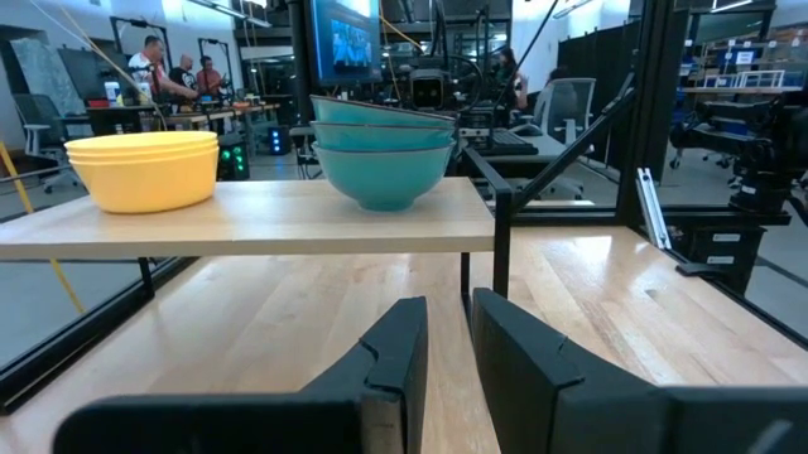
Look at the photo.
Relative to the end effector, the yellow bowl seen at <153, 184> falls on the left.
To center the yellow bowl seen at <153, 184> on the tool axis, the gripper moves 226 mm left and 24 mm down.
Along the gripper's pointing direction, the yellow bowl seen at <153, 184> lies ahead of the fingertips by 239 mm.
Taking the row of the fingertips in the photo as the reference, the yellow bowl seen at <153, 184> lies above it.
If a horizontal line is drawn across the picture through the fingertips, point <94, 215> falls above it.
